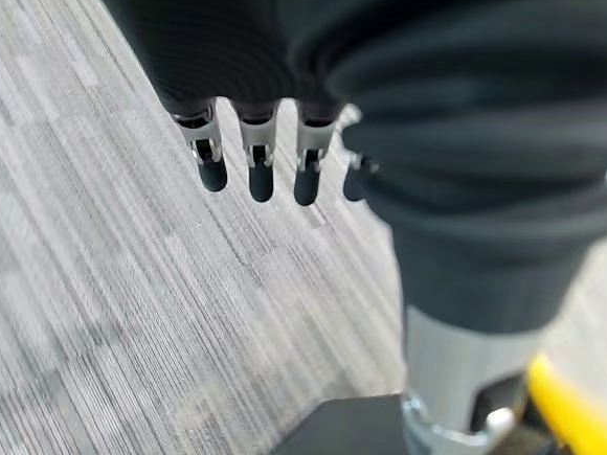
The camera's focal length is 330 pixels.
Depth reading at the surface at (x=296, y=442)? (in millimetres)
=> 457 mm.
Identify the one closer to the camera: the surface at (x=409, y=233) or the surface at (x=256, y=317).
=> The surface at (x=409, y=233).
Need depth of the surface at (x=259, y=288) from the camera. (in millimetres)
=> 569 mm.
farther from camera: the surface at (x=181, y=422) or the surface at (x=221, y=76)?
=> The surface at (x=181, y=422).
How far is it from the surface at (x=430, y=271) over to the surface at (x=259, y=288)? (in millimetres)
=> 519 mm.
